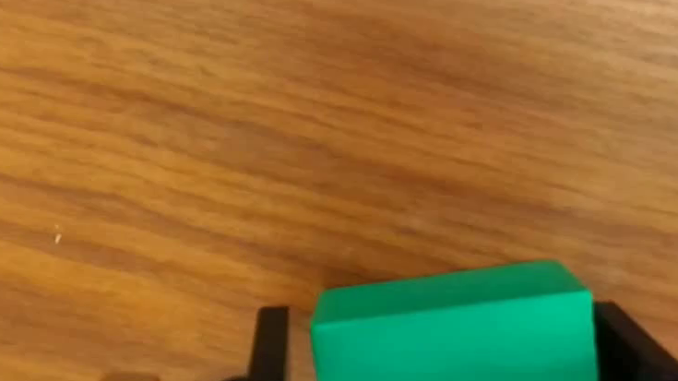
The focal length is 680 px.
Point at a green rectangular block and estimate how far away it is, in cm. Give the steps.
Position in the image: (457, 367)
Endpoints: (313, 365), (595, 337)
Size in pixels = √((595 - 313)² + (365 - 337)²) = 283 px
True size ≈ 6.1 cm
Depth = focal length · true size / size in pixels = 680 · 6.1 / 283 = 14.7 cm
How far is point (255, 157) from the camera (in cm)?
18.7
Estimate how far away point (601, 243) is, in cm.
18.3
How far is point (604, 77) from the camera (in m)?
0.172
